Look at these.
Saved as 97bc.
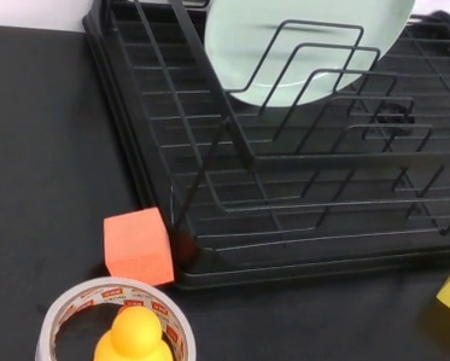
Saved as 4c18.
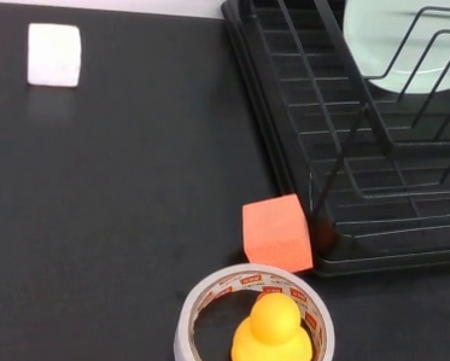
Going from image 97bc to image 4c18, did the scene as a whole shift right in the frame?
Yes
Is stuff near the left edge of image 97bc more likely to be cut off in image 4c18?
No
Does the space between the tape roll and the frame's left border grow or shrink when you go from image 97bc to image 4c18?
Grow
